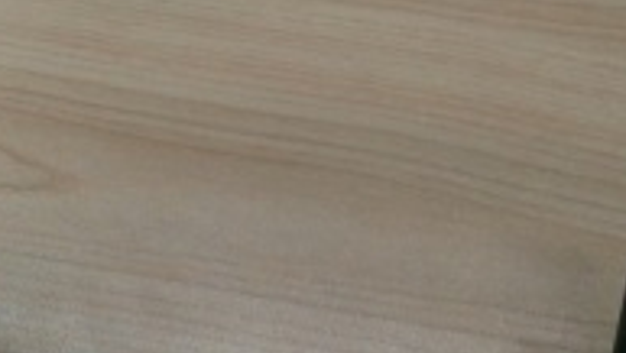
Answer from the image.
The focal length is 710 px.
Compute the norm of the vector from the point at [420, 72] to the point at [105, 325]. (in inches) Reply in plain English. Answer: Going straight from the point at [420, 72] to the point at [105, 325] covers 3.0 in.
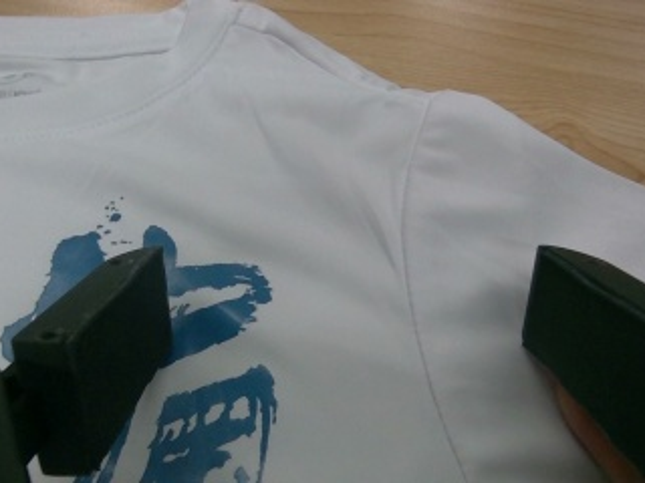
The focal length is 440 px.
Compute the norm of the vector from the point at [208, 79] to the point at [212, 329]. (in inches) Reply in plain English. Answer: Going straight from the point at [208, 79] to the point at [212, 329] covers 3.7 in.
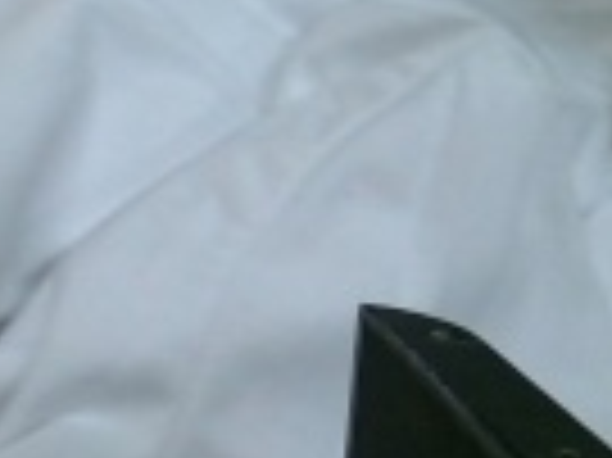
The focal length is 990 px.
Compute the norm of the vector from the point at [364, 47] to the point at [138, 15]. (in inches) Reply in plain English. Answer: Going straight from the point at [364, 47] to the point at [138, 15] covers 1.9 in.
